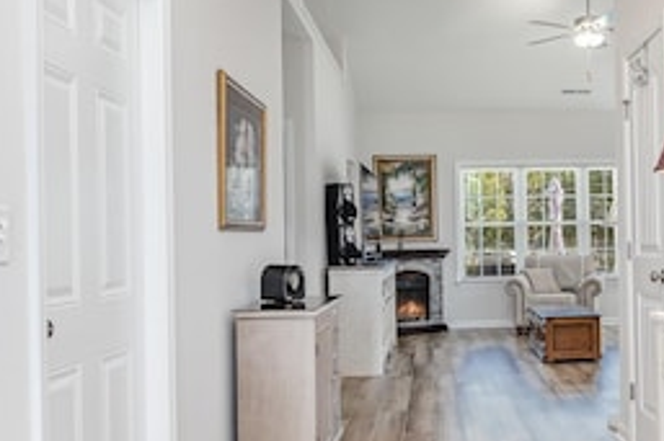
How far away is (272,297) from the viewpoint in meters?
3.47

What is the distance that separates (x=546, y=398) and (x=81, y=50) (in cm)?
377

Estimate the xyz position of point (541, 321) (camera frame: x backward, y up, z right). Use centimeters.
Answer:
(-629, -93, 196)

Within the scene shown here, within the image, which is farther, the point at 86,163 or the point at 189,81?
the point at 189,81

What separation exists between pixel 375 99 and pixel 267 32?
481 centimetres

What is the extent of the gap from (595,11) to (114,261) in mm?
5161

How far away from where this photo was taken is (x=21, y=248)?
5.85 feet

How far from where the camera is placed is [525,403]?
15.3 ft

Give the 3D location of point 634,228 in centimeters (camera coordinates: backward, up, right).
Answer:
(-330, -3, 151)

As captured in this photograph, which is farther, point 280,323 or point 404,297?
point 404,297

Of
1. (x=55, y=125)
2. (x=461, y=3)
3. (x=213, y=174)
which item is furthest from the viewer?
(x=461, y=3)

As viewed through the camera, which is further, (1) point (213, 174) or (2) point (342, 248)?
(2) point (342, 248)

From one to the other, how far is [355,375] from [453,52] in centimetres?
363

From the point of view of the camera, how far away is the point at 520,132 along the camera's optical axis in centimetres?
895

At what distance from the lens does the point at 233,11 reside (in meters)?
3.52

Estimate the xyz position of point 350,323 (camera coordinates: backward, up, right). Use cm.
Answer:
(-612, -89, 20)

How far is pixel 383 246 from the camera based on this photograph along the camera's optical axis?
898 cm

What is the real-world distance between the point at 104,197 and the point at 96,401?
619 millimetres

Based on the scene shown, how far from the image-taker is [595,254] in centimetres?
866

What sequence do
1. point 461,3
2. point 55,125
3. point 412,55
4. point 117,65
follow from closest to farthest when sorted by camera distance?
1. point 55,125
2. point 117,65
3. point 461,3
4. point 412,55

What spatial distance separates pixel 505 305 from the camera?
29.0 feet

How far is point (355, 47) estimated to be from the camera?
24.7ft

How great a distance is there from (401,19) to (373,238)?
2.78 m
